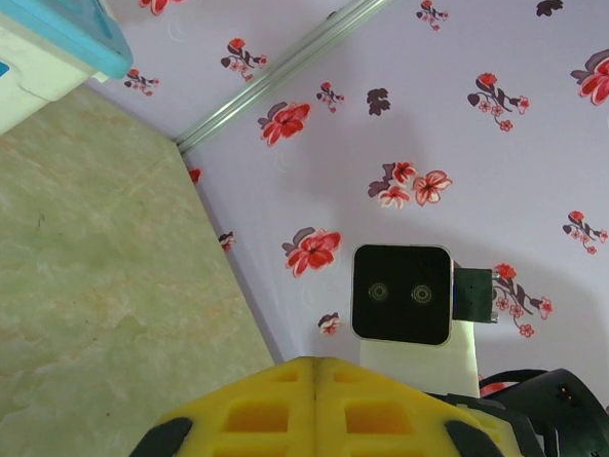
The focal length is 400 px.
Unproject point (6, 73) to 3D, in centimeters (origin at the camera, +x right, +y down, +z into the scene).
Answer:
(-23.4, -12.2, 31.8)

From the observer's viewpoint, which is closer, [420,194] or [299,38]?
[420,194]

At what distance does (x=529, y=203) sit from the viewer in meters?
0.649

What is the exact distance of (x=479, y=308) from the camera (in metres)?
0.162

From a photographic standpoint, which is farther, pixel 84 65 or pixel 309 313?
pixel 309 313

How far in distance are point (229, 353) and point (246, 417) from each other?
0.531 m

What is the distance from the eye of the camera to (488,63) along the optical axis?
710 mm

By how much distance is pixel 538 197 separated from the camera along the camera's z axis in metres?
0.646

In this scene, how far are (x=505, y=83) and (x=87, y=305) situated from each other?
71.8 centimetres

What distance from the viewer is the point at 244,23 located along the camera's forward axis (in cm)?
72.2

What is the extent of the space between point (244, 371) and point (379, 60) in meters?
0.617

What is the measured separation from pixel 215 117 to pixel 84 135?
1.106ft

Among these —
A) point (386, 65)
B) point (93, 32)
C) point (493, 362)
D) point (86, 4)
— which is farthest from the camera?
point (386, 65)

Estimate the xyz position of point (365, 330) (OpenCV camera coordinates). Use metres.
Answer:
(0.026, 0.043, 0.172)

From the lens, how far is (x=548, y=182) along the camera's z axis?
2.113ft

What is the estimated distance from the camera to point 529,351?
0.612m

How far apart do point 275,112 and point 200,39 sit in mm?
203

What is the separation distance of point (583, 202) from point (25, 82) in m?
0.734

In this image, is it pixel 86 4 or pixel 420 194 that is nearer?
pixel 86 4

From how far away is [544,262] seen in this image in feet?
2.056

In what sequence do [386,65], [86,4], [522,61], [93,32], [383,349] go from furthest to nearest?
[386,65] > [522,61] > [86,4] > [93,32] > [383,349]

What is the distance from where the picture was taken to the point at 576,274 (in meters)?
0.608

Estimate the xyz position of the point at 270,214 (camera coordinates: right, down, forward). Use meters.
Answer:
(-0.067, -0.029, 0.809)
